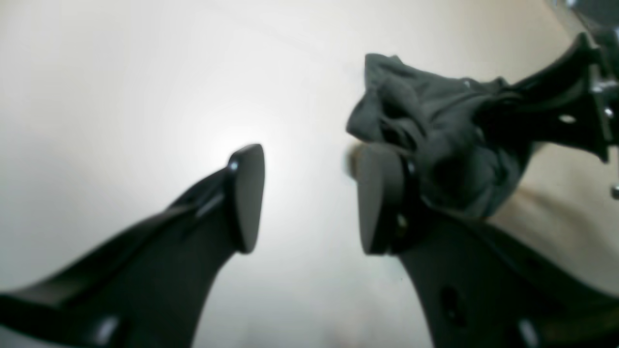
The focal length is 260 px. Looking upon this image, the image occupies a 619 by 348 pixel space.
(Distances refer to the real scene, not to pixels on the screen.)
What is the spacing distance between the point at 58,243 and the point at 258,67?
0.240 meters

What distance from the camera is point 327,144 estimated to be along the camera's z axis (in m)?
0.264

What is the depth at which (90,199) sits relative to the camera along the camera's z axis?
0.210 meters

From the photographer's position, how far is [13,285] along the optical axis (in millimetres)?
176

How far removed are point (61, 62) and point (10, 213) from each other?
0.165 m

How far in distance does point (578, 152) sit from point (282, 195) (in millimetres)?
356

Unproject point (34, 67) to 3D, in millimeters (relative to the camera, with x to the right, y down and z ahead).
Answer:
(-284, -111, 259)

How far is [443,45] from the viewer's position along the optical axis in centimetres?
36.4

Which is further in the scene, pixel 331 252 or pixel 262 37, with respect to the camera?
pixel 262 37

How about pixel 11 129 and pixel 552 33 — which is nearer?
pixel 11 129

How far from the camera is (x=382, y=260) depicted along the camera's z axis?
218 mm

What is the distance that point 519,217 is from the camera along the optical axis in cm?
25.8

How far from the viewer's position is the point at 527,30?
0.413 metres

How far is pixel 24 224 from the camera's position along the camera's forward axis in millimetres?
194

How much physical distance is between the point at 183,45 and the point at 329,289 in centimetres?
30.5

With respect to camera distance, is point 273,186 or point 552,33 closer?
point 273,186

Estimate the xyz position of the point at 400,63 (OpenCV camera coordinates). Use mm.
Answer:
(102, -136, 315)

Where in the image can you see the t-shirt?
[435, 136]
